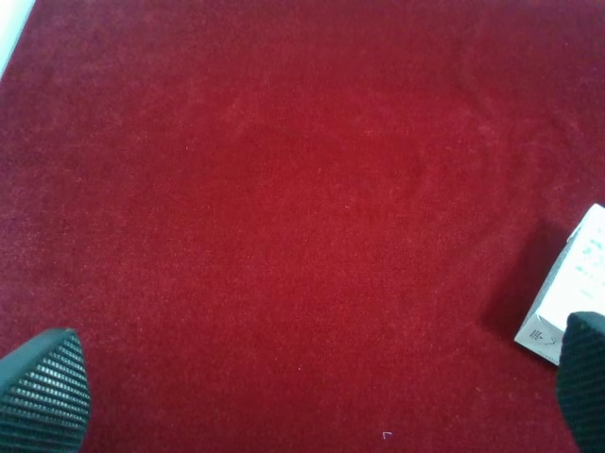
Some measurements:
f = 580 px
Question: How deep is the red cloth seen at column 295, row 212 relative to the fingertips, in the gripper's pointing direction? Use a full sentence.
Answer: The approach depth from the fingertips to the red cloth is about 31.3cm.

